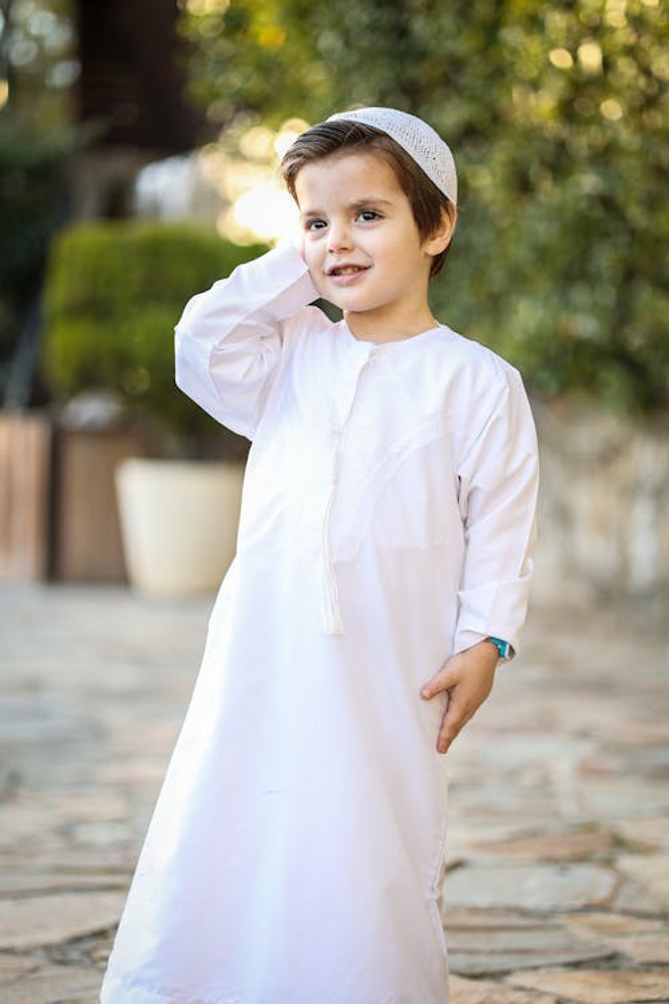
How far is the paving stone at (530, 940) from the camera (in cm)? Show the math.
Endpoints: (447, 949), (612, 950)
Real span ~ 27.3 cm
Span in pixels = sqrt((612 - 447)**2 + (950 - 949)**2) = 165 px
Focal length ~ 1390 px
Distance from the camera = focal length * real span / span in pixels = 1390 * 27.3 / 165 = 230.0 cm
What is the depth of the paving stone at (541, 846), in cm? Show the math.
Endpoints: (474, 853), (610, 835)
Real span ~ 28.4 cm
Span in pixels = sqrt((610 - 474)**2 + (853 - 835)**2) = 137 px
Distance from the camera = focal length * real span / span in pixels = 1390 * 28.4 / 137 = 288.1 cm
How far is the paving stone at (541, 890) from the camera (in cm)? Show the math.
Endpoints: (443, 887), (616, 887)
Real span ~ 32.3 cm
Span in pixels = 616 - 443 = 173 px
Distance from the camera = focal length * real span / span in pixels = 1390 * 32.3 / 173 = 259.5 cm
